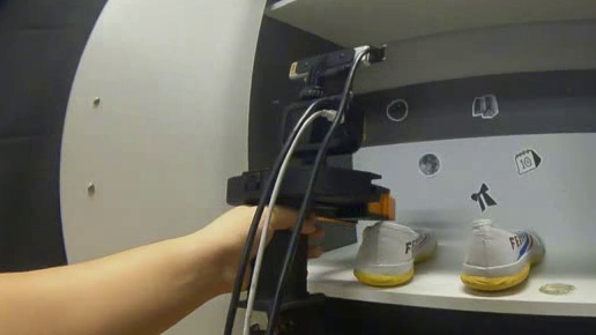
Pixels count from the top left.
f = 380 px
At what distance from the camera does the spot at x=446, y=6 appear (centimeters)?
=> Roughly 50.0 cm.
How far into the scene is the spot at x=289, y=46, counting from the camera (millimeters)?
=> The camera is 594 mm from the spot at x=289, y=46.
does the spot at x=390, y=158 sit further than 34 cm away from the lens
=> Yes.
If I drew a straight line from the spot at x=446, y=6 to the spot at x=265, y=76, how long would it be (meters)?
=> It comes to 0.294 m.
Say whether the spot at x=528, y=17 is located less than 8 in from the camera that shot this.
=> No.
